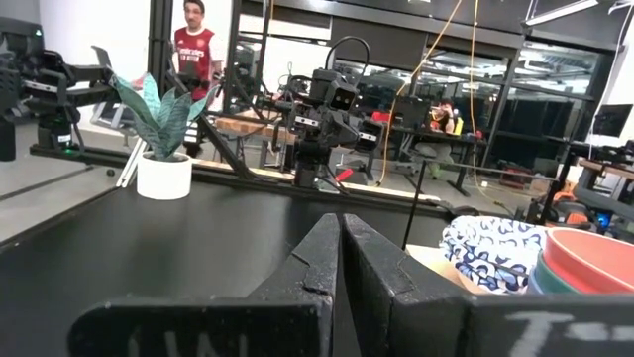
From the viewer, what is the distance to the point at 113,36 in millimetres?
3241

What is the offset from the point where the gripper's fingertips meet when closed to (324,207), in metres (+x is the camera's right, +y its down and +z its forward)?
(0.011, 0.047, 0.616)

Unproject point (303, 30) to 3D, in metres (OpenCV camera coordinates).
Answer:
(-0.167, -2.229, 4.861)

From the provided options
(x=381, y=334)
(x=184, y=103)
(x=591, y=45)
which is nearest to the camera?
(x=381, y=334)

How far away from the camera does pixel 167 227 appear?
517 mm

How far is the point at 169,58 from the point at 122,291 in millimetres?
533

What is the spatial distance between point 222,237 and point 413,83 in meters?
4.865

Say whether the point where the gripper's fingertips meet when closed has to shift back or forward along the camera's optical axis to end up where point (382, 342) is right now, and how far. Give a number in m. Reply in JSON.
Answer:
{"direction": "back", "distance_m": 0.043}

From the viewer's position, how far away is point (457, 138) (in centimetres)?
485.1

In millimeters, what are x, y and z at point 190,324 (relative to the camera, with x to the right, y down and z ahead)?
(-13, 16, 35)

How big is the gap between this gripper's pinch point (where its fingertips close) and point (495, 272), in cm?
28.4

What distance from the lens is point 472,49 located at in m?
4.731

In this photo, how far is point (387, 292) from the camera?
62 millimetres

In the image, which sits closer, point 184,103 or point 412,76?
point 184,103

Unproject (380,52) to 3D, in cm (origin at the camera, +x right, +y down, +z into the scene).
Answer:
(98.5, -187.8, 480.3)

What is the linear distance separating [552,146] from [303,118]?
18.748ft

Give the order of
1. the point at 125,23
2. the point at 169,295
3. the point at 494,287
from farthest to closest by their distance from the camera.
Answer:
the point at 125,23, the point at 169,295, the point at 494,287

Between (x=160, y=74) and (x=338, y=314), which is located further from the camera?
(x=160, y=74)

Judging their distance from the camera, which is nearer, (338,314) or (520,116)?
(338,314)

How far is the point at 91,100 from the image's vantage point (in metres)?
0.787

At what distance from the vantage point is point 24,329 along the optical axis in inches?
11.33

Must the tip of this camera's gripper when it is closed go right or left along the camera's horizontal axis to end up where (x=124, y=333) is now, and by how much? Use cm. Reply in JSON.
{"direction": "left", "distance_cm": 3.1}

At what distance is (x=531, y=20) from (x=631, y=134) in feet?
7.126

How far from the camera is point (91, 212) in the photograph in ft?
1.708

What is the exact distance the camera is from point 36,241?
1.376 ft

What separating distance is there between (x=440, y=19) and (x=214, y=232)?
5195 mm

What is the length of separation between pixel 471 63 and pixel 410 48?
936mm
